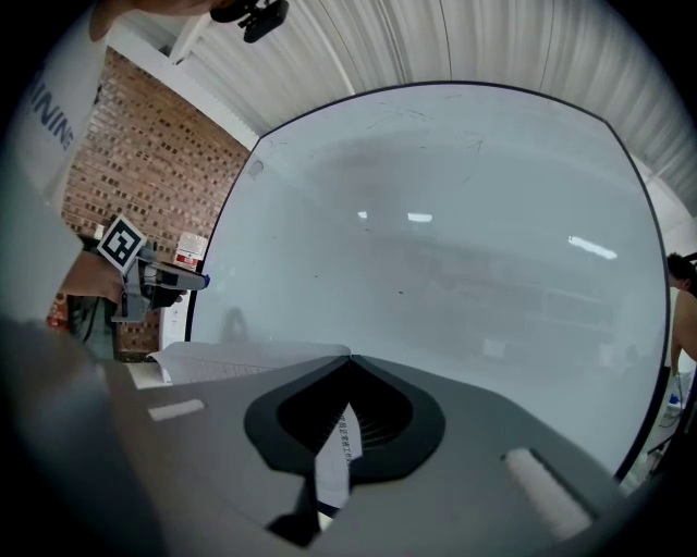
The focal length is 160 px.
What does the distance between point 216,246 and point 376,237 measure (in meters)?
0.516

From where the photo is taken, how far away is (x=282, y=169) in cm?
35.9

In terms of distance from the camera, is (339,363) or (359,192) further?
(359,192)

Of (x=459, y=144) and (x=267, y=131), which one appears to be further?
(x=267, y=131)

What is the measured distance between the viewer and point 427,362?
0.151 meters

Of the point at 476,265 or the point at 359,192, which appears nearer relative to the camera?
the point at 476,265

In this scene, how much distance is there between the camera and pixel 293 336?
23.4cm

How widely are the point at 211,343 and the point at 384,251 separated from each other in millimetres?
492

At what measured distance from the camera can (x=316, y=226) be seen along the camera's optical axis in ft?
0.853

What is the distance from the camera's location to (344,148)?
27.6 centimetres

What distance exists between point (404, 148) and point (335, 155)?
137 millimetres

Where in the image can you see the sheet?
(245, 358)

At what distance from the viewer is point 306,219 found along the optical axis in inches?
10.81

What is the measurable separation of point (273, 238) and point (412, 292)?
0.271m

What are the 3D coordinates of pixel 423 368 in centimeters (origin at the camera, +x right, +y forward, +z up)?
(7.7, 15.1, -9.8)

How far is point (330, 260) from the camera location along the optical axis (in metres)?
0.233

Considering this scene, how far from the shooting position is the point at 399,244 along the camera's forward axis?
19.3 cm

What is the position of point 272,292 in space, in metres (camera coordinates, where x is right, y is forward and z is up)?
(-0.136, 0.274, -0.029)
